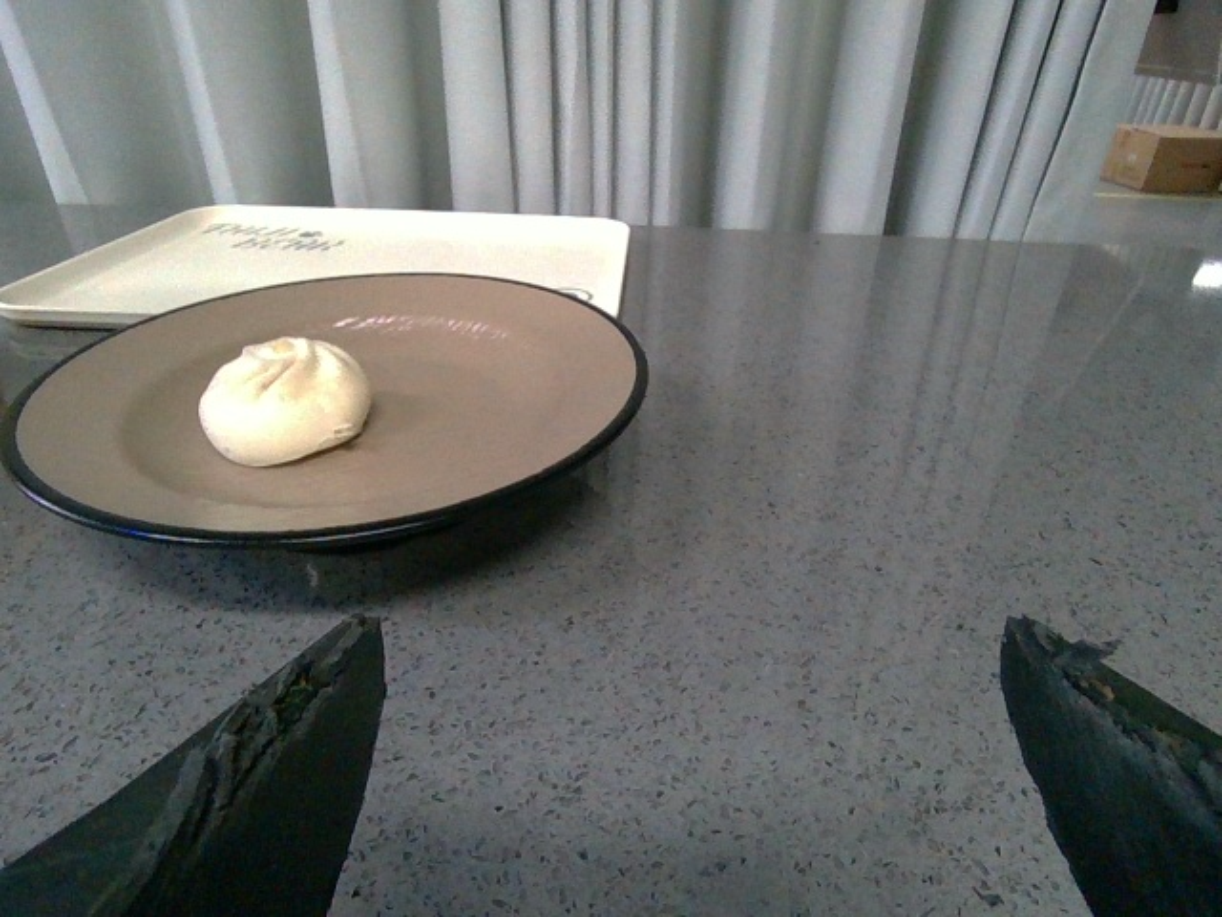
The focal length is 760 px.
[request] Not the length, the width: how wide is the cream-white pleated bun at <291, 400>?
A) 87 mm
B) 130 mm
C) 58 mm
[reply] C
